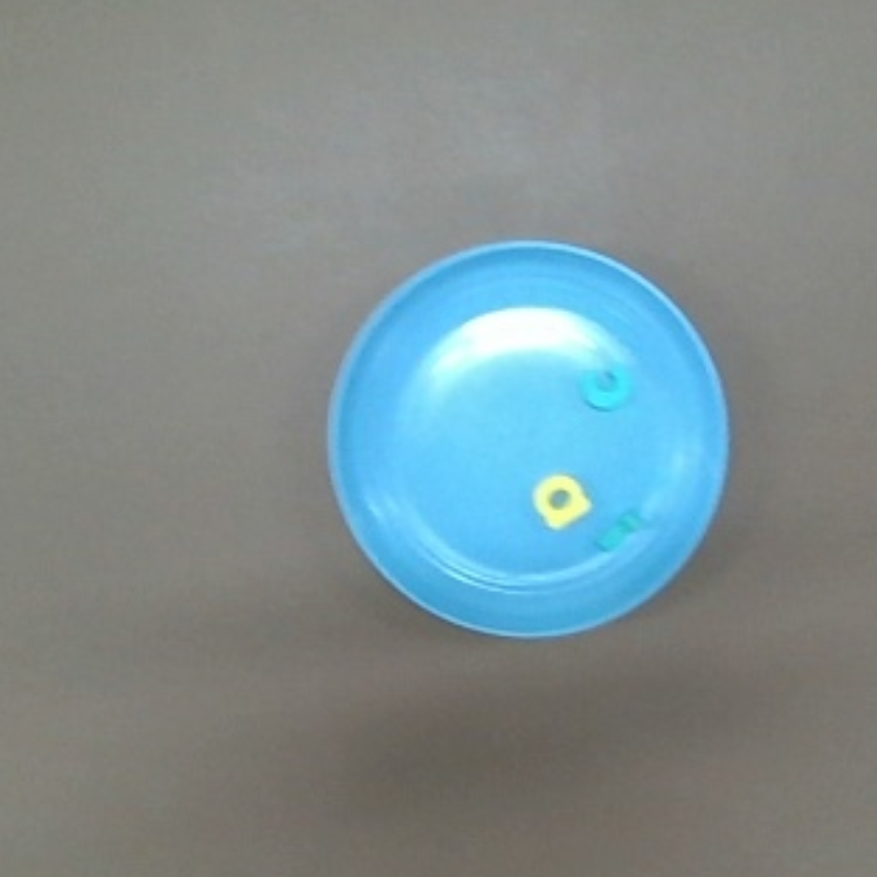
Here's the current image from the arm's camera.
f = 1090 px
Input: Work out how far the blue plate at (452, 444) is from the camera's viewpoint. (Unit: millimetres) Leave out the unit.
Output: 559
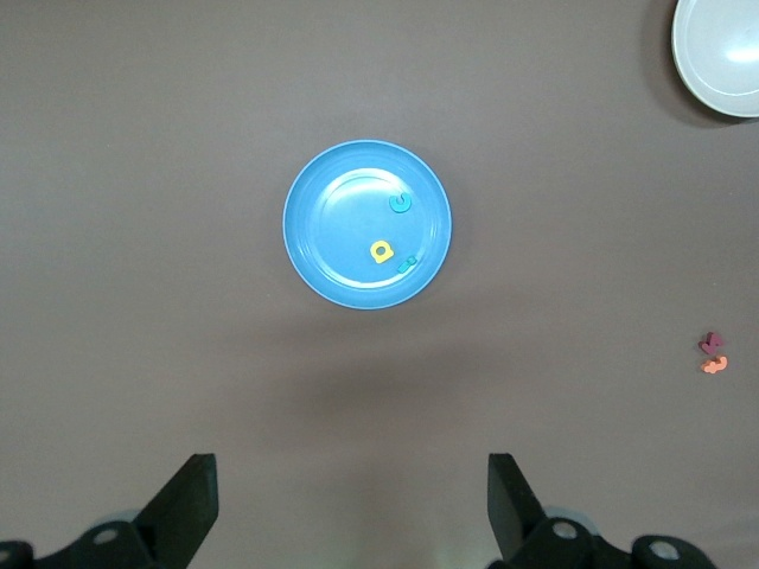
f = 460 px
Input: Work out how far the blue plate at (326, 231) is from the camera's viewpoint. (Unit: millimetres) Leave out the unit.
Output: 557
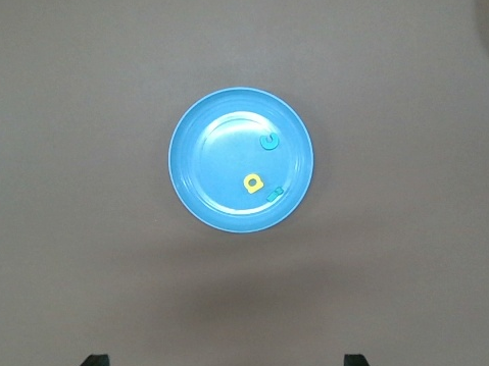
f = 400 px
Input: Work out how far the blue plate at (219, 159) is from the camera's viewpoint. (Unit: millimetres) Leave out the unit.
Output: 557
